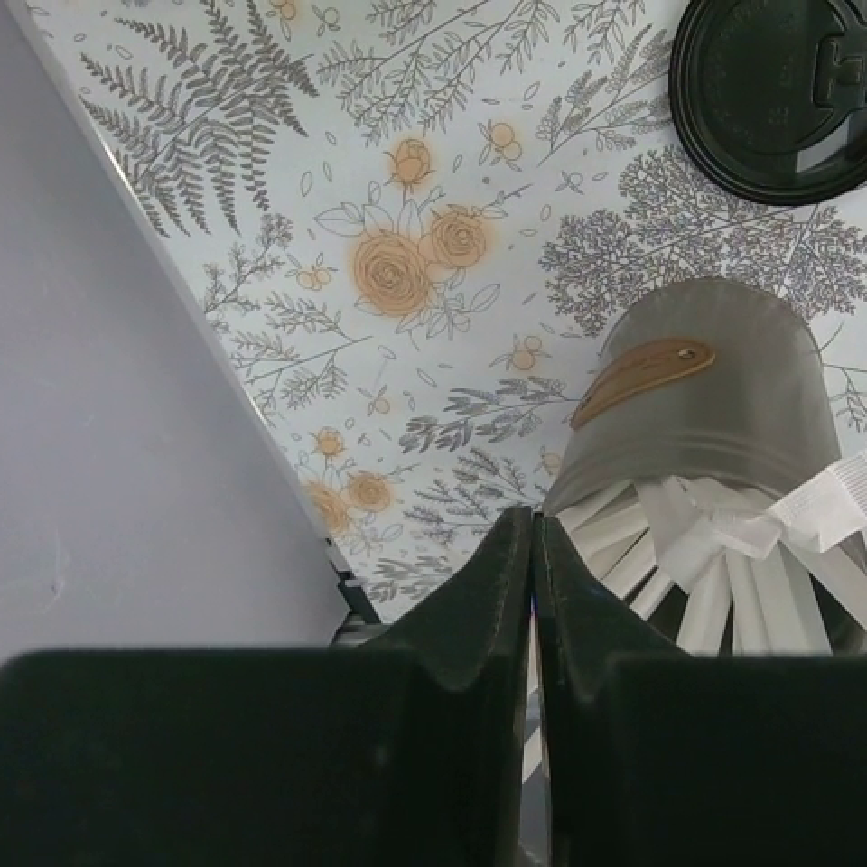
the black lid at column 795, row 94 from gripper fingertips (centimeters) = 21
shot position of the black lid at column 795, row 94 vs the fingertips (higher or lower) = higher
